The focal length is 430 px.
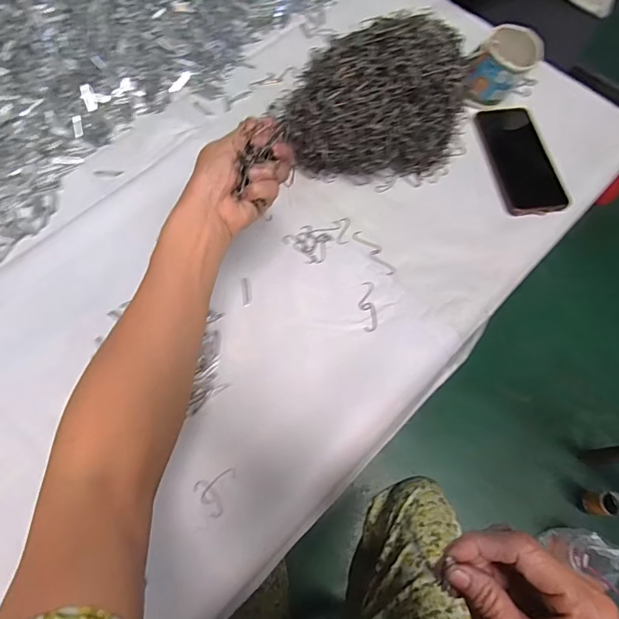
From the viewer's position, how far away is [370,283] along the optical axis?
49.9 centimetres

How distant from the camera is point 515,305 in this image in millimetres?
1519

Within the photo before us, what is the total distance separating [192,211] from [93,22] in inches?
17.28

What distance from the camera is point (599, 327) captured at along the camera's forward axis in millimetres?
1318

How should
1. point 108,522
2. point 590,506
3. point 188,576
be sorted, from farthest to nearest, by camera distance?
point 590,506, point 188,576, point 108,522

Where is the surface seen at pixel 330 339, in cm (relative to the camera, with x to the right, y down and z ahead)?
(2.3, 3.2, 47.0)

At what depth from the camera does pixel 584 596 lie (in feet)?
0.719

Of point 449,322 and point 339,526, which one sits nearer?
point 449,322

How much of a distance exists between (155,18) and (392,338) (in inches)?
22.04

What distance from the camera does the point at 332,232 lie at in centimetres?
52.5

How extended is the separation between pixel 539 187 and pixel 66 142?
1.995ft

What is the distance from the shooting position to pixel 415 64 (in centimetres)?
44.6

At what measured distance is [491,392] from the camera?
1.258m

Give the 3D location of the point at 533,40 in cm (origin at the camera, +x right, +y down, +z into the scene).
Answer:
(28.7, -34.6, 55.7)

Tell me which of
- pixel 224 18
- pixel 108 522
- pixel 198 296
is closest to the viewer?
pixel 108 522

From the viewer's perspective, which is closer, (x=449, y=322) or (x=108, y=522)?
(x=108, y=522)

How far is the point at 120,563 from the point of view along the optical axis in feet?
0.730

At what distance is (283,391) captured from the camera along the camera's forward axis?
448 mm

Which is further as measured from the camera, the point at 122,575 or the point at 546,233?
the point at 546,233

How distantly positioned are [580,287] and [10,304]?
57.50 inches

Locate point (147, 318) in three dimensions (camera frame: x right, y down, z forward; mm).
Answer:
(-116, 6, 311)

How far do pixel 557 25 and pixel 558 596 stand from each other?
972 millimetres

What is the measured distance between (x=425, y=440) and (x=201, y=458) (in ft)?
3.134
